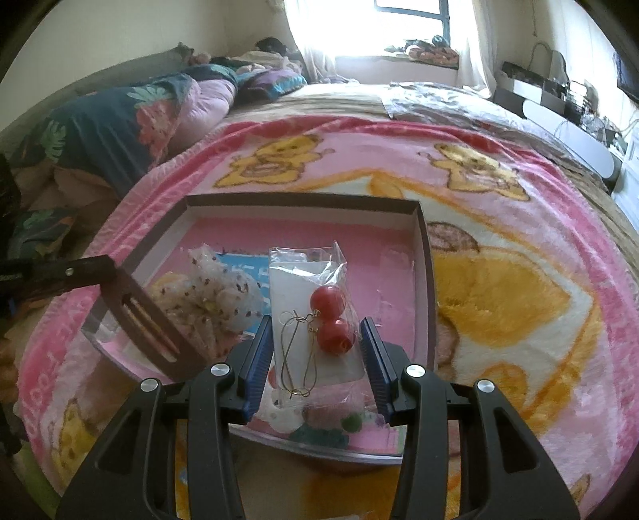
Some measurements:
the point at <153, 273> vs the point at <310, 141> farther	point at <310, 141>
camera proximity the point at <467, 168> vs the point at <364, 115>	point at <467, 168>
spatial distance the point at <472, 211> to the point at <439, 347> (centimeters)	20.4
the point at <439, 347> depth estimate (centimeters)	16.5
